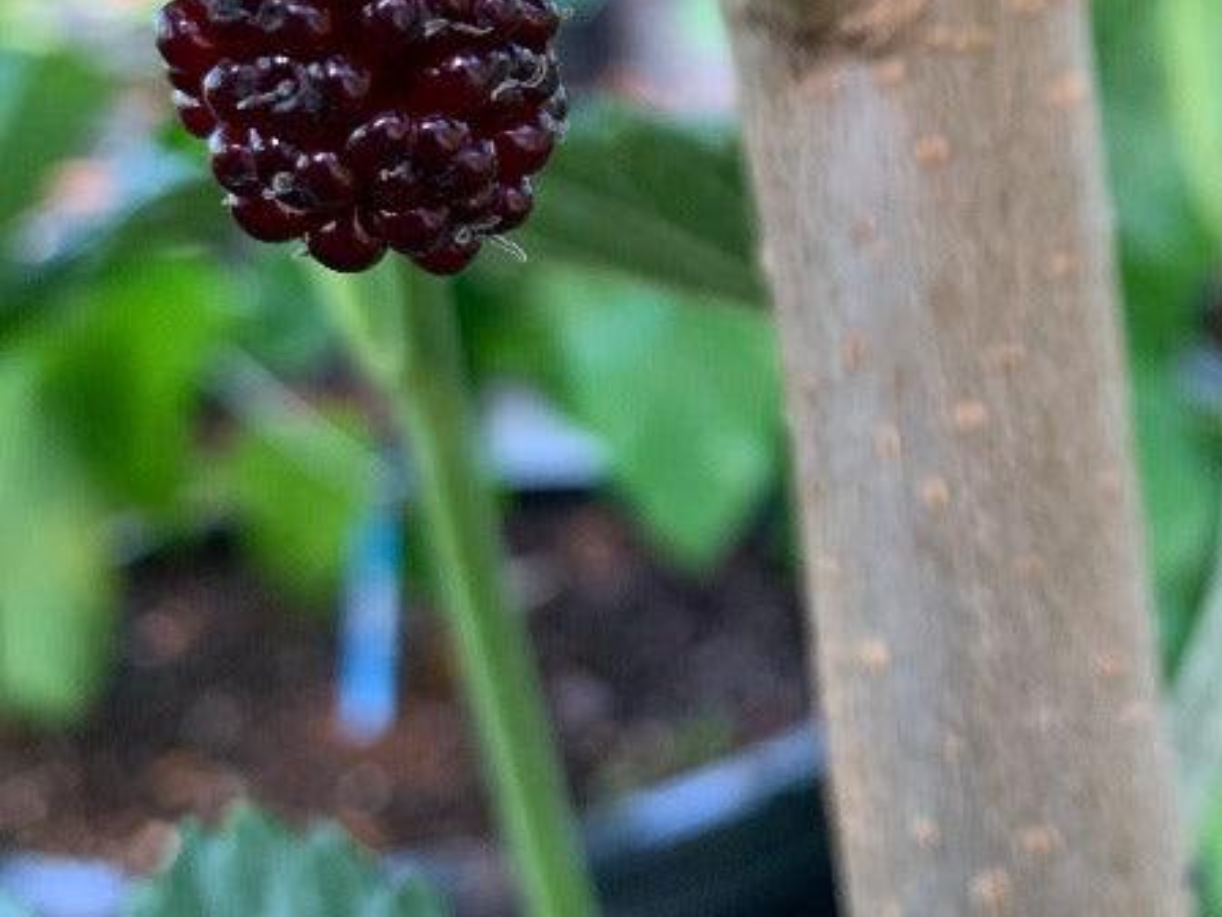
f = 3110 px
- Give me the depth of the serrated leaf at pixel [279, 877].
- roughly 10.3 inches
